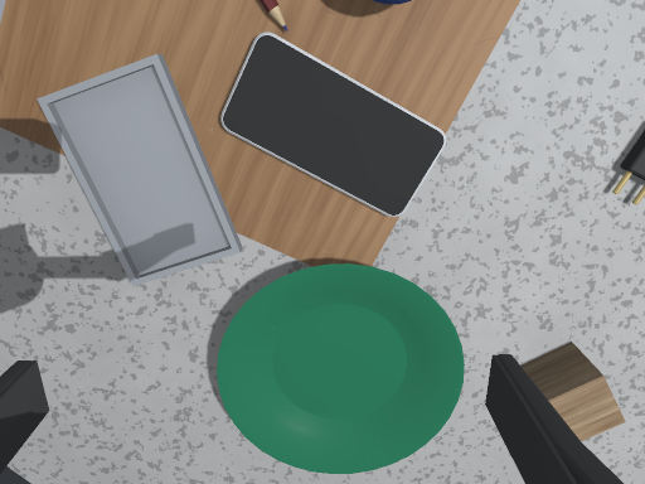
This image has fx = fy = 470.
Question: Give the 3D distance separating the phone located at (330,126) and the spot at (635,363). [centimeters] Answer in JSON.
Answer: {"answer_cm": 34.6}

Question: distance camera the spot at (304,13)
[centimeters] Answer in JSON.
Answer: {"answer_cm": 32.6}

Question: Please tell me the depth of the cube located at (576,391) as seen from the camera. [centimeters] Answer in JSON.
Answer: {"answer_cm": 37.0}

